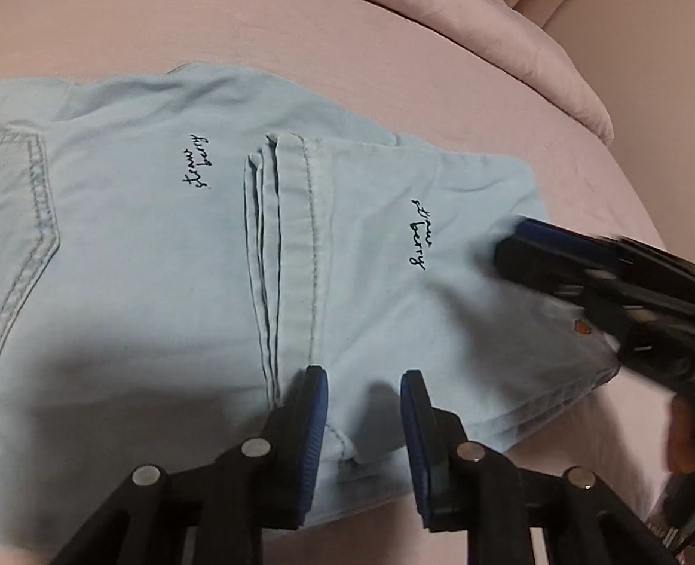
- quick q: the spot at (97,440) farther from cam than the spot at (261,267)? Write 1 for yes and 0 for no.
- 0
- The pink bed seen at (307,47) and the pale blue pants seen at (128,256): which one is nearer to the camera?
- Going with the pale blue pants.
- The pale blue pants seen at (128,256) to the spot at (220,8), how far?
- approx 236 millimeters
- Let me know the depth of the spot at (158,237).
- 105 millimeters from the camera.
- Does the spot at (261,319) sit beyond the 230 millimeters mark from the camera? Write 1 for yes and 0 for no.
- 0
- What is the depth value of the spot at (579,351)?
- Roughly 161 millimeters from the viewpoint.
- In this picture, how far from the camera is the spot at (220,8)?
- About 214 millimeters from the camera.
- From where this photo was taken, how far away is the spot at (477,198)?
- Looks like 189 millimeters.
